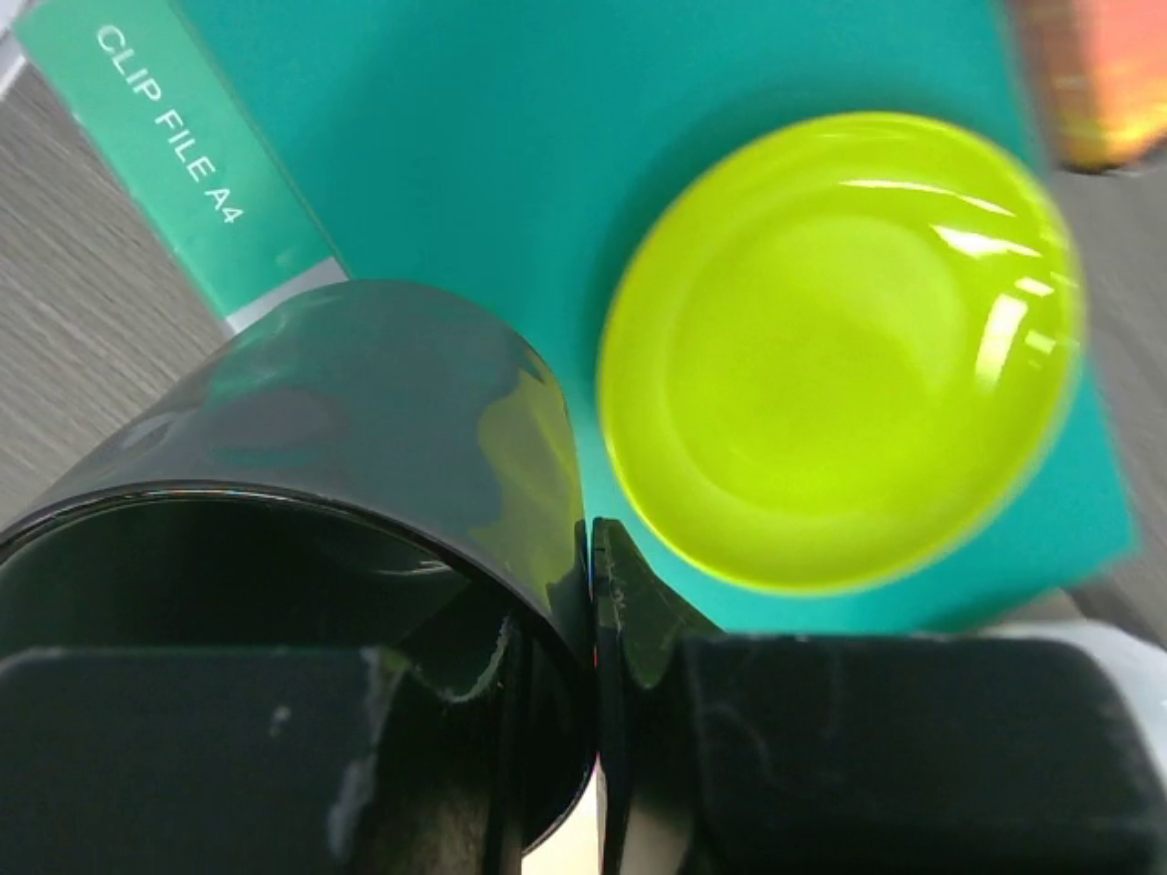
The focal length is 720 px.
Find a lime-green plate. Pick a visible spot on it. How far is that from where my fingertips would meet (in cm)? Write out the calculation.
Where the fingertips would meet: pixel (569, 529), depth ≈ 14.9 cm
Lime-green plate: pixel (845, 329), depth ≈ 22.4 cm
Ahead = object depth − fingertip depth = 22.4 − 14.9 = 7.5 cm
Right of the fingertips ≈ 8.5 cm
Down from the fingertips ≈ -5.4 cm
Straight-line distance = √(ahead² + right² + down²) = √(7.5² + 8.5² + (-5.4)²) = 12.6 cm
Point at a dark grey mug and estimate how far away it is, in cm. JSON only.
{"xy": [361, 463], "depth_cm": 9.5}
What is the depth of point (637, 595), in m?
0.100
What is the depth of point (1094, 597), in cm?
28.1
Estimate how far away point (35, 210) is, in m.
0.210
